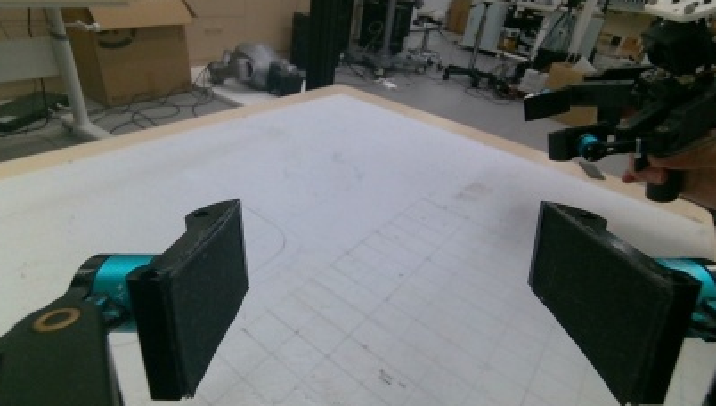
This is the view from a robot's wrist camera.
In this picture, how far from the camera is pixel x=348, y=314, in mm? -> 241 mm from the camera.
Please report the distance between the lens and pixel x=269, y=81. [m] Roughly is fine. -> Looks like 2.44 m.
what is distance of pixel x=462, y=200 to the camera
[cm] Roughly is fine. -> About 38 cm from the camera.
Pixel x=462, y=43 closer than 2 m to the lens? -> No.
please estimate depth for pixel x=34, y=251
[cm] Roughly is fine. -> Roughly 25 cm.
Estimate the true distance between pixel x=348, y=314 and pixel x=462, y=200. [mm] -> It's about 194 mm.
